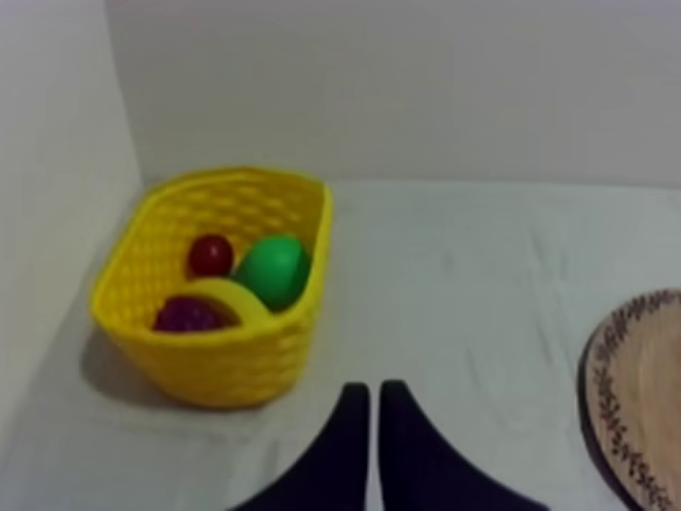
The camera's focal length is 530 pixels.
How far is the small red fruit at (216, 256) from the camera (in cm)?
53.0
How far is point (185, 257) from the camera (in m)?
0.513
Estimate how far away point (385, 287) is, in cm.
52.6
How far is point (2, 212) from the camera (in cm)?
40.2
